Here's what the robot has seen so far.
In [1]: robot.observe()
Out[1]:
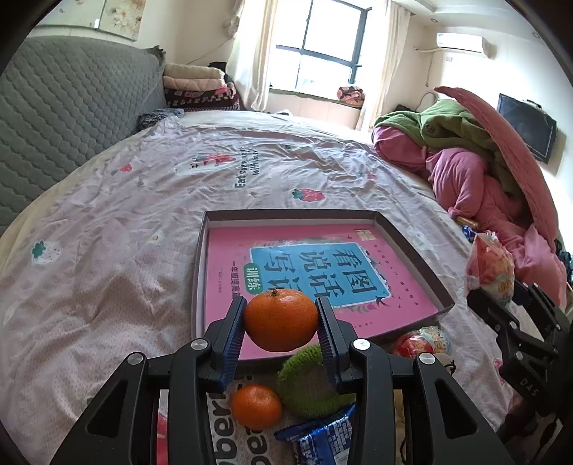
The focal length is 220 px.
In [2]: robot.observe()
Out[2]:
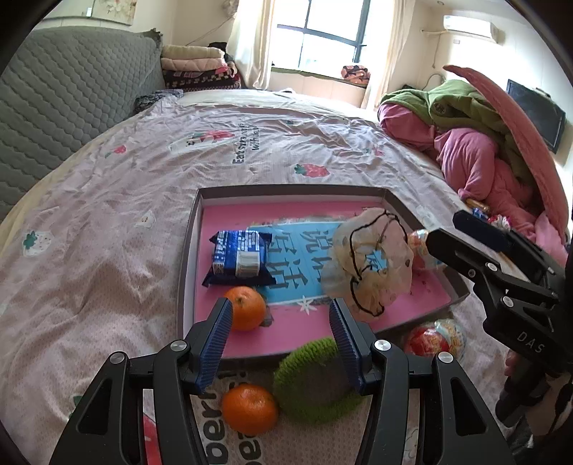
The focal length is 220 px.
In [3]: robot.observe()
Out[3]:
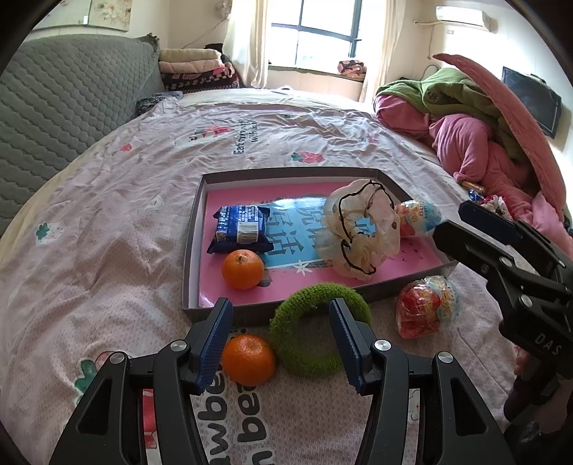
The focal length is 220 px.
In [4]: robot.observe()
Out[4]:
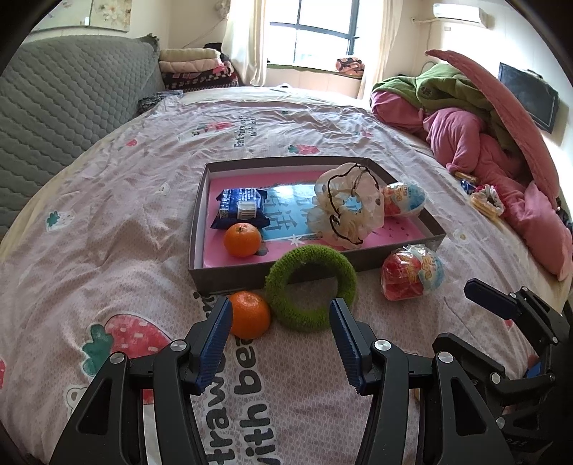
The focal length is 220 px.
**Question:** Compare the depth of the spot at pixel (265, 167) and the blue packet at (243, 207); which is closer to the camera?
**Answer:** blue packet at (243, 207)

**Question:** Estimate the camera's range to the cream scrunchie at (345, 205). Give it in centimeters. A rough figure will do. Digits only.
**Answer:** 25

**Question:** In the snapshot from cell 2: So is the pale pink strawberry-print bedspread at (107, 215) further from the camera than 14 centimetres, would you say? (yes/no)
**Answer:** Yes

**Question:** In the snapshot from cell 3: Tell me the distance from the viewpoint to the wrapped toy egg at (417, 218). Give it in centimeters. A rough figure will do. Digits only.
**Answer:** 23

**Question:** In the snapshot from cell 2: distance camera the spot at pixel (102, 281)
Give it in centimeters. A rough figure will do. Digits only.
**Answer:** 18

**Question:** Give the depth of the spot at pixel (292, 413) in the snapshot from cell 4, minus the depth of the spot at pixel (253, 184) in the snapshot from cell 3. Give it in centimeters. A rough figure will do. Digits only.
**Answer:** -20

